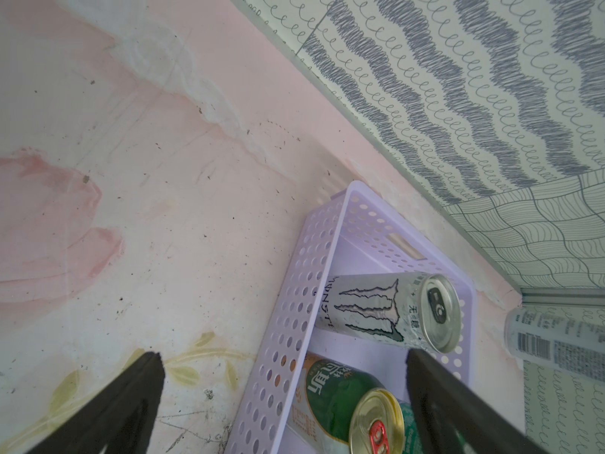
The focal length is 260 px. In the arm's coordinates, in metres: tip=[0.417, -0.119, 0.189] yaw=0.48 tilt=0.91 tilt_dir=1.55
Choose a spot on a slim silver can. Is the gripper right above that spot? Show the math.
Slim silver can: at (400, 309)
Spot straight below the gripper: (187, 329)
Offset right in the picture ≈ 0.123 m
Offset up in the picture ≈ 0.016 m
Picture right, in the arm's axes = (cos(yaw), sin(yaw)) = (cos(0.48), sin(0.48)) = (0.887, 0.462)
Picture up, in the arm's axes = (-sin(yaw), cos(yaw)) = (-0.462, 0.887)
Move = offset right * picture right + offset up * picture up = 0.123 * (0.887, 0.462) + 0.016 * (-0.462, 0.887) = (0.102, 0.071) m
Target = tip + move = (0.417, -0.119) + (0.102, 0.071) = (0.519, -0.048) m
Length of the move = sqrt(0.102^2 + 0.071^2) = 0.124 m
Lined up (within 0.02 m)? 0.124 >= 0.02, so no
